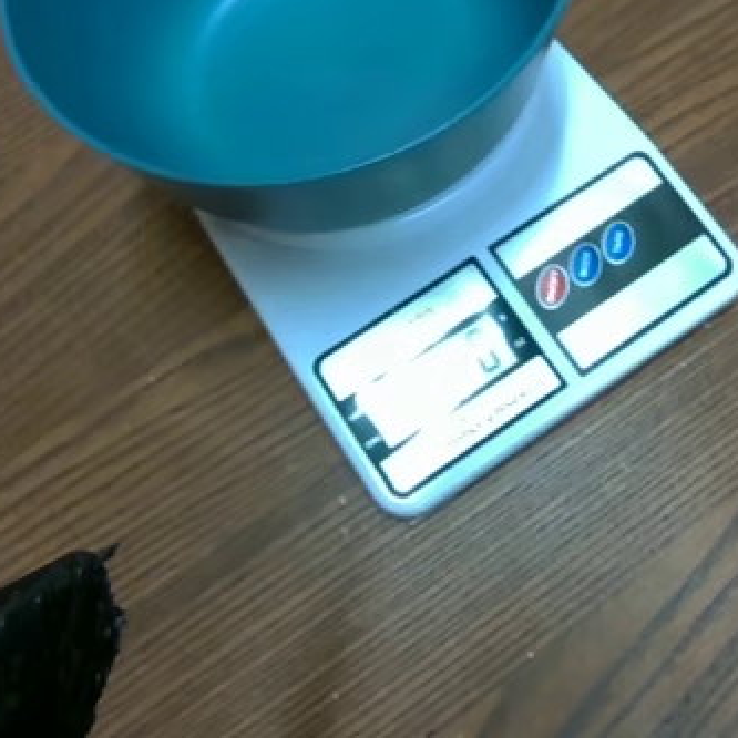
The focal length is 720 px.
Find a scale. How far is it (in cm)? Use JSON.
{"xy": [457, 315], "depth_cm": 24.9}
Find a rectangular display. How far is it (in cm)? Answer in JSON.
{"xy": [444, 373], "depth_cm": 24.4}
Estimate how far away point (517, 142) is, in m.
0.27
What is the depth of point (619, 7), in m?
0.31
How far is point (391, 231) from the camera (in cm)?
25.7
